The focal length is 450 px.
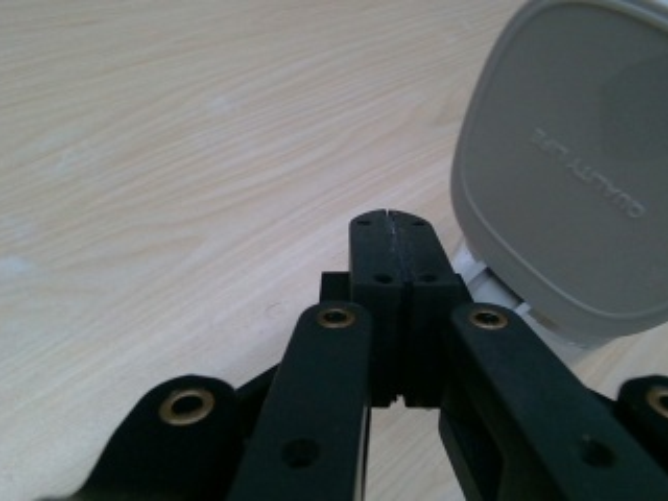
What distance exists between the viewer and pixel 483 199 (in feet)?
0.445

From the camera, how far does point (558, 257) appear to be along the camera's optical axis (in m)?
0.123

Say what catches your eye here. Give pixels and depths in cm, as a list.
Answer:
- grey lid [623,157]: 10.0 cm

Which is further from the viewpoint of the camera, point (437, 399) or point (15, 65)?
point (15, 65)

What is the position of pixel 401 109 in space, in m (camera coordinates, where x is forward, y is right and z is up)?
(0.352, 0.054, 0.110)

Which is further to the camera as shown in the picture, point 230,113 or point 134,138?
point 230,113

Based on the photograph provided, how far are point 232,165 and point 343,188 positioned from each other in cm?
7.2

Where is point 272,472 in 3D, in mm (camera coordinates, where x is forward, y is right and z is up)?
(49, -7, -24)

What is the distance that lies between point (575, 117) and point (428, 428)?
151mm

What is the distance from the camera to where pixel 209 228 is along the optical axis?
0.259m

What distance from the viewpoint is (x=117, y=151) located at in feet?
0.941

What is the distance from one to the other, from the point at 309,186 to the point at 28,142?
17.3 centimetres

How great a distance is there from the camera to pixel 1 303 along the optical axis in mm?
218

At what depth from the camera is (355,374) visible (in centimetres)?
6.4

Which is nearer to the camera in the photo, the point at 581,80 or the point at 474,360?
the point at 474,360

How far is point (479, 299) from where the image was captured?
14.9cm

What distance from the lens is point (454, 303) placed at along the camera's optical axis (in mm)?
88

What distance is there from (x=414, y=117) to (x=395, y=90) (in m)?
0.036
